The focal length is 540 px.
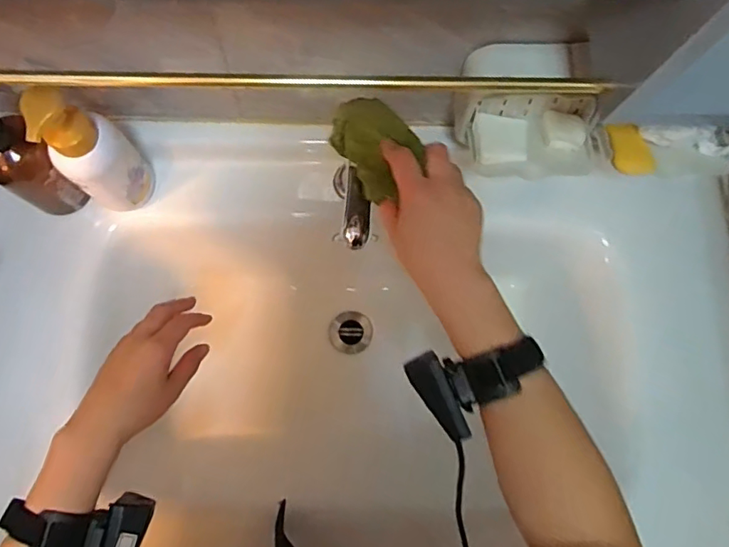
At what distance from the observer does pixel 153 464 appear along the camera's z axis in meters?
0.665

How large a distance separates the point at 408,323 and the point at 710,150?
391 mm

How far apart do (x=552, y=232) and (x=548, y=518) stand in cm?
40.5

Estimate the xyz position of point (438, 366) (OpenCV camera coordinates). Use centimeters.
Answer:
(5.9, 7.5, 45.0)

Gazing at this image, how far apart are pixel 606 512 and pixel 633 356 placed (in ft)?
1.026

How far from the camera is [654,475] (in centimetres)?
63.9

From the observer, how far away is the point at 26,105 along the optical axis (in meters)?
0.433

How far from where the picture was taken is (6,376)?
59.5 centimetres

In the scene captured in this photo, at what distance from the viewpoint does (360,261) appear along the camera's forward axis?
2.472ft

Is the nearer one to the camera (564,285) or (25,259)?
(25,259)

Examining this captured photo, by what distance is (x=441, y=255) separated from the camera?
1.434 ft

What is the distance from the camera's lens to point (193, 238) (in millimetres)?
700

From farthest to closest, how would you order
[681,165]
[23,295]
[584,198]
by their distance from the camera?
1. [584,198]
2. [23,295]
3. [681,165]

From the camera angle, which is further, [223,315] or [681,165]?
[223,315]

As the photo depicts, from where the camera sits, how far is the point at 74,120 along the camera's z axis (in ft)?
1.565

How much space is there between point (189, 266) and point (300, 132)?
0.768ft

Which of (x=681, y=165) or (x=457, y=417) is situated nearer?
(x=457, y=417)

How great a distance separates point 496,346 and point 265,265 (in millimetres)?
414

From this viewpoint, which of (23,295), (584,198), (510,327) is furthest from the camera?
(584,198)

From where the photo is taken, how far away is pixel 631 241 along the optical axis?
0.659 m

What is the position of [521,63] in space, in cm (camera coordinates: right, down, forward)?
(14.4, -19.7, 50.4)

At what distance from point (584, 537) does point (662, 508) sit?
12.61 inches

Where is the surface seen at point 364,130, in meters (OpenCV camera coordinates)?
(-0.001, -0.132, 0.488)
